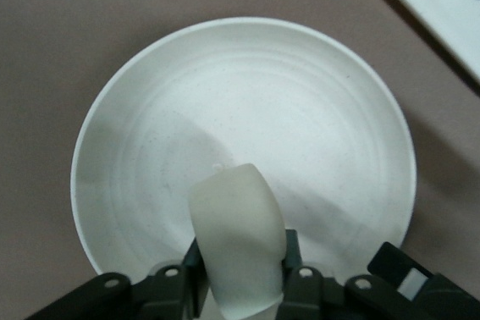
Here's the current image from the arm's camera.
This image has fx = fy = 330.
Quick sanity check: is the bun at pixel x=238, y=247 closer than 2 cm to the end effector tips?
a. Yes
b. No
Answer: b.
